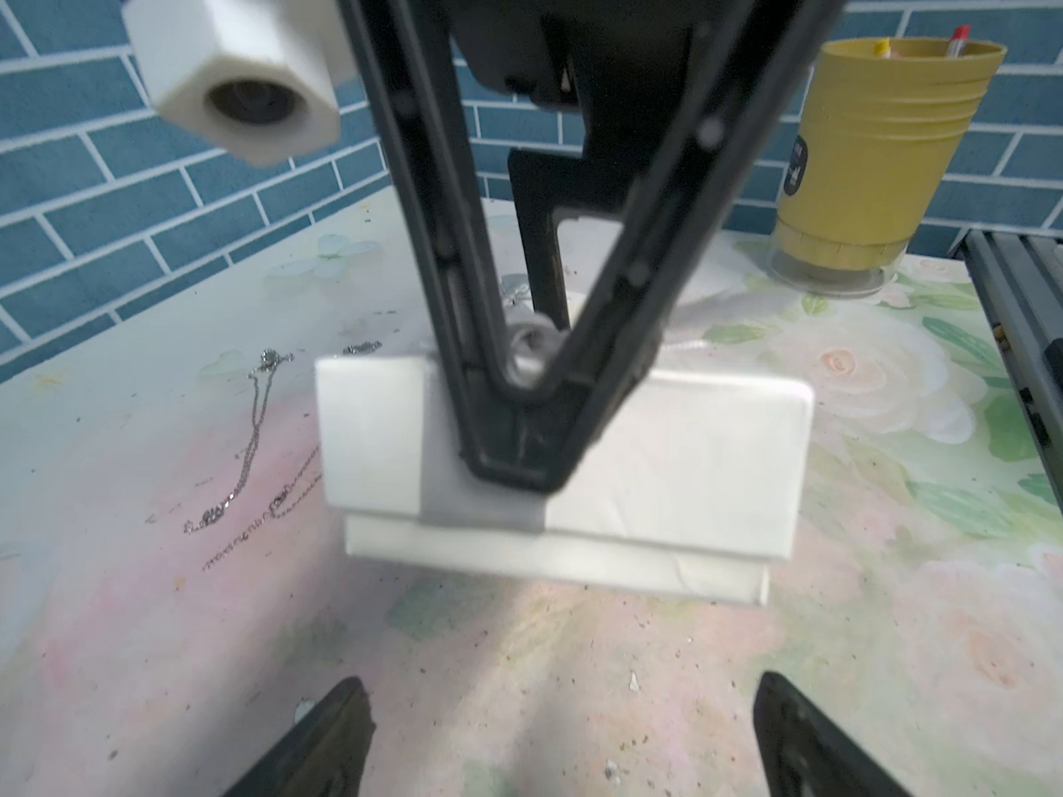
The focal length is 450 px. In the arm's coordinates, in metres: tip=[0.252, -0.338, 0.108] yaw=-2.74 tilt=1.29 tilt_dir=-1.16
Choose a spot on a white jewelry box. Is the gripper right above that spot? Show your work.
White jewelry box: pixel (681, 469)
Spot straight below the gripper: (567, 787)
Gap right in the image ≈ 0.020 m
Gap up in the image ≈ 0.010 m
Image right, in the arm's axes = (cos(yaw), sin(yaw)) = (cos(-2.74), sin(-2.74)) = (-0.920, -0.391)
Image up, in the arm's axes = (-sin(yaw), cos(yaw)) = (0.391, -0.920)
Move = gap right · image right + gap up · image up = 0.020 · (-0.920, -0.391) + 0.010 · (0.391, -0.920) = (-0.014, -0.017) m
Target = tip + move = (0.252, -0.338) + (-0.014, -0.017) = (0.238, -0.355) m
Length of the move = √((-0.014)² + (-0.017)²) = 0.022 m
Lined up (within 0.02 m)? 0.022 ≥ 0.02, so no
